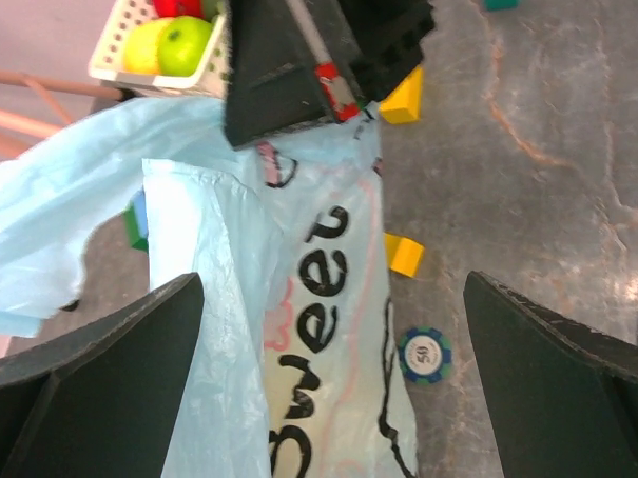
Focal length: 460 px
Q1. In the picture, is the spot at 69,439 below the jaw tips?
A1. yes

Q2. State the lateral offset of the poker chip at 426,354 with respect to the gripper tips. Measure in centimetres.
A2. right: 6.3cm

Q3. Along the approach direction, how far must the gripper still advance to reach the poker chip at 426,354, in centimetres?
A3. ~5.3cm

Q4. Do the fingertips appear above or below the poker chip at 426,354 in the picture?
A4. above

